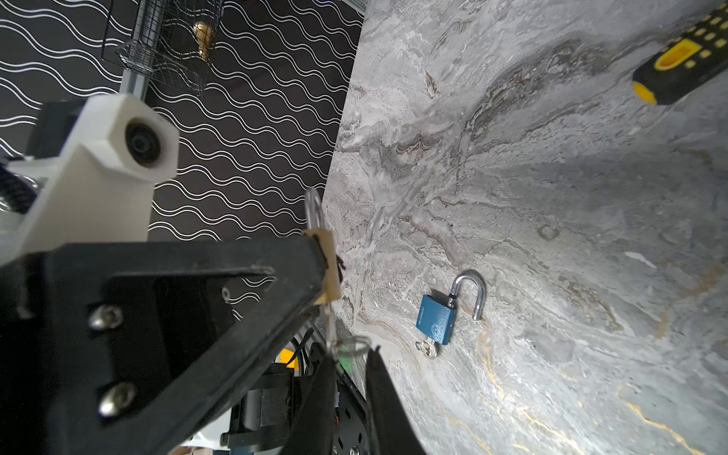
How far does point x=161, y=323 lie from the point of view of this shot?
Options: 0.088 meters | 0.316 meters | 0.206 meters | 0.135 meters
0.088 meters
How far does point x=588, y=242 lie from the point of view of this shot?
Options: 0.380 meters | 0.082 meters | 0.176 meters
0.176 meters
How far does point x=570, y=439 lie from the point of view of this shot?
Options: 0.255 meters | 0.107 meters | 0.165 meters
0.165 meters
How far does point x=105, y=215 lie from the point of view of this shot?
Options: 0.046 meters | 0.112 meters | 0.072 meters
0.112 meters
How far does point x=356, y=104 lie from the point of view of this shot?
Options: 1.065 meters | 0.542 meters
0.542 meters
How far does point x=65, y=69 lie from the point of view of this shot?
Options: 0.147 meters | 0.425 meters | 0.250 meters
0.425 meters
